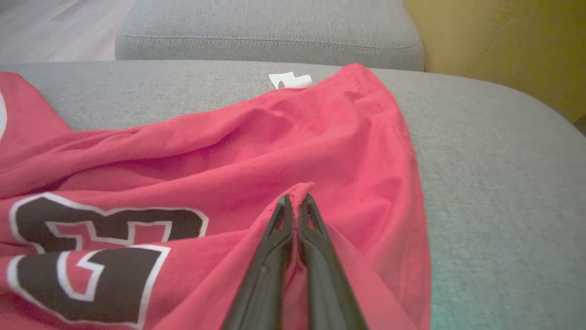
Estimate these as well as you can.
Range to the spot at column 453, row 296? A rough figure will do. approx. 111 millimeters
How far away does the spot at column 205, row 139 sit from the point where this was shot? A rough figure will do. approx. 133 millimeters
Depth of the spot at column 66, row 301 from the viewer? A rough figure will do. approx. 78 millimeters
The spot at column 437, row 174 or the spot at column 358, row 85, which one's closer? the spot at column 437, row 174
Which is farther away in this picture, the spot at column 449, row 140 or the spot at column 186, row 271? the spot at column 449, row 140
